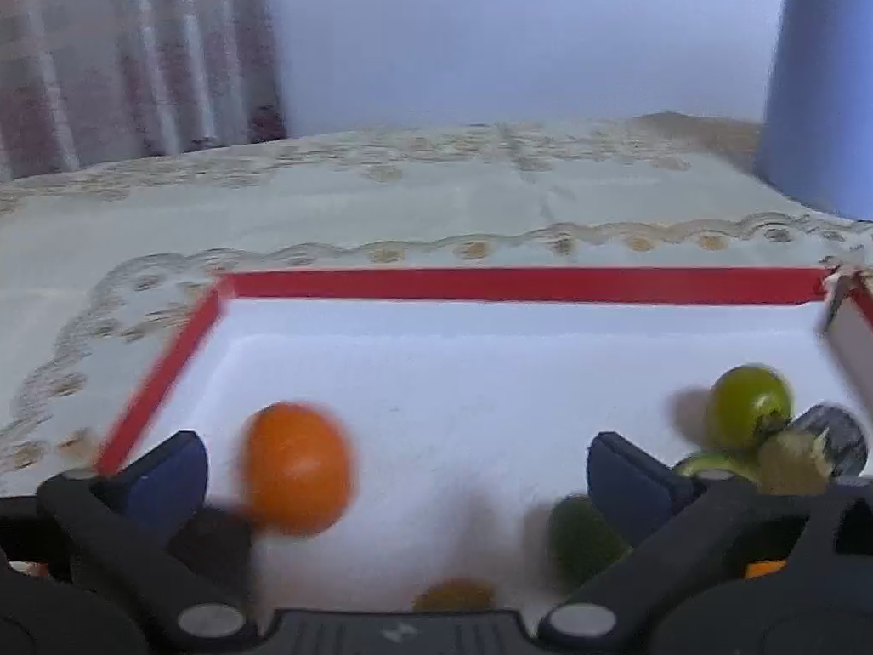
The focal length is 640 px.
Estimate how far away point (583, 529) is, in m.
0.183
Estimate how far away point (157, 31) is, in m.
1.030
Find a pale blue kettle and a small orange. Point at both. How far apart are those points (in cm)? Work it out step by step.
Pale blue kettle: at (852, 131), depth ≈ 36.8 cm
Small orange: at (295, 458), depth ≈ 18.7 cm
Gap across the image ≈ 39.9 cm
Depth gap = 36.8 - 18.7 = 18.1 cm
Straight-line distance = √(gap across the image² + depth gap²) = √(39.9² + 18.1²) = 43.8 cm
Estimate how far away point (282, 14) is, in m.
1.187
